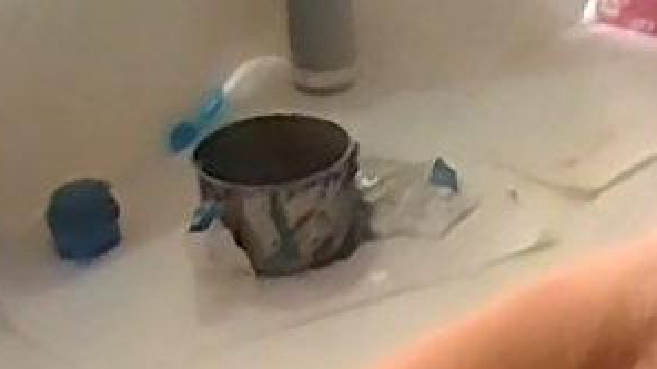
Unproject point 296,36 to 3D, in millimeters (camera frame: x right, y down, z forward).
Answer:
(-36, -165, 1385)

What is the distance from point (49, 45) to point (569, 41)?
58.0 centimetres

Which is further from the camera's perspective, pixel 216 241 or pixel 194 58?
pixel 194 58

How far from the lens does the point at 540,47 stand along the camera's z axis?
4.578 feet

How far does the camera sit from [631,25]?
4.570 ft

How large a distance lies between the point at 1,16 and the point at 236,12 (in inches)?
11.73

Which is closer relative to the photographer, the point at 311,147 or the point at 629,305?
the point at 629,305

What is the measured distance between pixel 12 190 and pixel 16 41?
0.13 meters

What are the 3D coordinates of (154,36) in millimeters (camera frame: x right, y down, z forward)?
(-169, -143, 1201)

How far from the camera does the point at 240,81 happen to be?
1.37m

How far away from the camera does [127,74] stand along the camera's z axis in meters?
1.19

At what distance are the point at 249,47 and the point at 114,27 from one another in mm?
232

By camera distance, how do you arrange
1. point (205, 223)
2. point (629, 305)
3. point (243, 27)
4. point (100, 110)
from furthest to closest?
point (243, 27) > point (100, 110) > point (205, 223) > point (629, 305)

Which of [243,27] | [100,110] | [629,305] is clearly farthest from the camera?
[243,27]

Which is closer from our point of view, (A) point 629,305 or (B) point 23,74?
(A) point 629,305

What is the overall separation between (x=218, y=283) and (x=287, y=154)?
4.90 inches

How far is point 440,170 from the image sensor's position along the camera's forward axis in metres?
1.17

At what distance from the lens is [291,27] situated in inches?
54.40

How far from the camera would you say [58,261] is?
3.824ft

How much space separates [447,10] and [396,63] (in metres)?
0.08

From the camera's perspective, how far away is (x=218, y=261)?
1.04m

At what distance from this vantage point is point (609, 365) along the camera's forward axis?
0.853ft

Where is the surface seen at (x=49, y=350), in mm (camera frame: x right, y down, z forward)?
(-241, 143, 1080)
